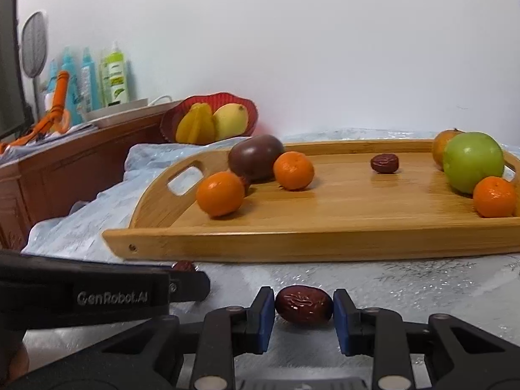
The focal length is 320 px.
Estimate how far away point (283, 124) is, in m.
0.77
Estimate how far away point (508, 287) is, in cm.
16.5
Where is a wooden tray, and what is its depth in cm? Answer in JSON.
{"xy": [355, 213], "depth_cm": 25.6}
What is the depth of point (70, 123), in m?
0.53
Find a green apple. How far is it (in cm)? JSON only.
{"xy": [472, 155], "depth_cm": 24.0}
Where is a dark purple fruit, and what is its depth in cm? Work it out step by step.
Pixel: (301, 304)
Edges: (302, 323), (305, 285)
Span in the image = sqrt((305 - 302)^2 + (323 - 285)^2) = 38 px
Real span ≈ 1.8 cm
Depth = focal length * real span / span in the image = 320 * 1.8 / 38 = 15.2 cm
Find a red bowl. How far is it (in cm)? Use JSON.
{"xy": [172, 115], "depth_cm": 65.1}
